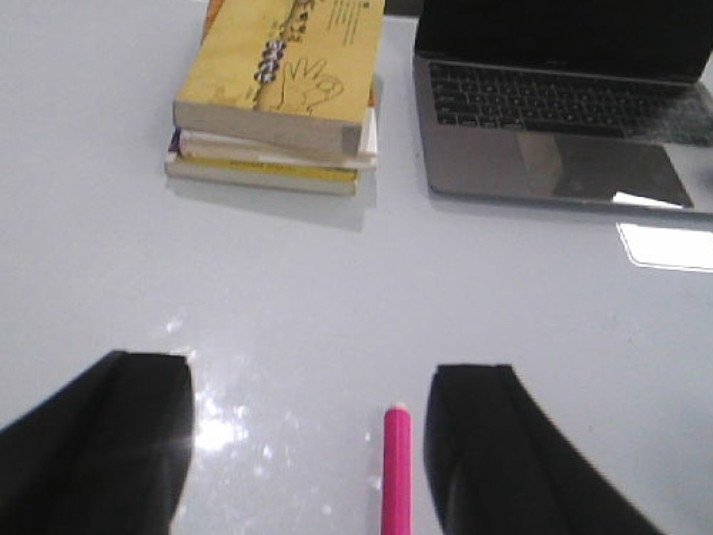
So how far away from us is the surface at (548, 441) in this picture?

Roughly 9.5 cm from the viewpoint.

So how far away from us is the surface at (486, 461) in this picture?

Roughly 9.0 cm from the viewpoint.

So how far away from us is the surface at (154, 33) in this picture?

Roughly 70.0 cm from the viewpoint.

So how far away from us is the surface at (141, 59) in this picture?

Roughly 66.6 cm from the viewpoint.

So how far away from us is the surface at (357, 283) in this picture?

Roughly 50.6 cm from the viewpoint.

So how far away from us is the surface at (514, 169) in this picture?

Roughly 60.5 cm from the viewpoint.

